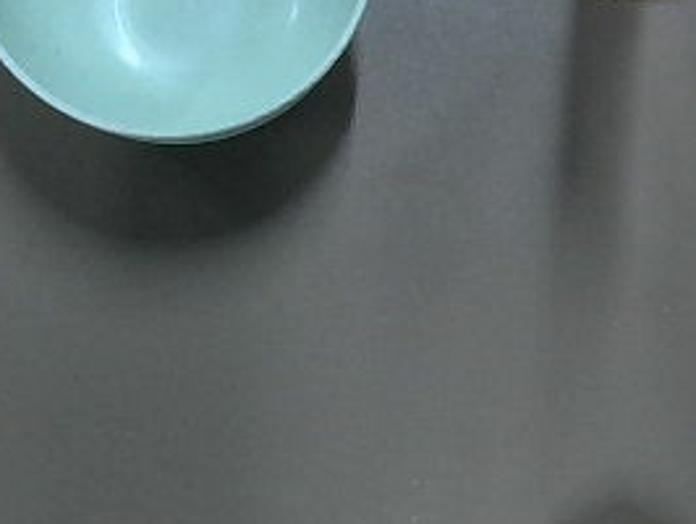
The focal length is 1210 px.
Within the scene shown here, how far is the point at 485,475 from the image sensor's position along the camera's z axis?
0.424m

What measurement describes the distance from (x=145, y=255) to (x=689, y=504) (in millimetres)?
214

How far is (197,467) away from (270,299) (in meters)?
0.065

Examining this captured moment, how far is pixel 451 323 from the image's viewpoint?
0.434 m

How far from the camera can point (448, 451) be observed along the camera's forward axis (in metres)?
0.426

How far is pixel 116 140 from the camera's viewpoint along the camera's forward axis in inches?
17.58

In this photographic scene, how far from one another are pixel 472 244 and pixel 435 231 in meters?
0.014

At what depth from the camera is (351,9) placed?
1.305 feet

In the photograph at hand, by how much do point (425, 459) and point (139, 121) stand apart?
153 mm

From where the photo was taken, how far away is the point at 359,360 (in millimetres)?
432

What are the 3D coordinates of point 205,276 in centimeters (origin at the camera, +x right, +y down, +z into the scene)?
(-5.1, 0.5, 43.7)

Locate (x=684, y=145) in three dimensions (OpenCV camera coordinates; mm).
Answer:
(124, -43, 447)

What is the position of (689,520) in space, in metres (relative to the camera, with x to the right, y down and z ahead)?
(0.121, 0.092, 0.421)

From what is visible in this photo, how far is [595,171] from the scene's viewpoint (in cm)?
44.5

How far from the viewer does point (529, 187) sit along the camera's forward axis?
0.444m

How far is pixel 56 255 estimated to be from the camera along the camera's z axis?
17.26 inches

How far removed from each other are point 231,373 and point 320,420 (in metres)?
0.036

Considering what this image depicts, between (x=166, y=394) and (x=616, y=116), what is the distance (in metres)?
0.193
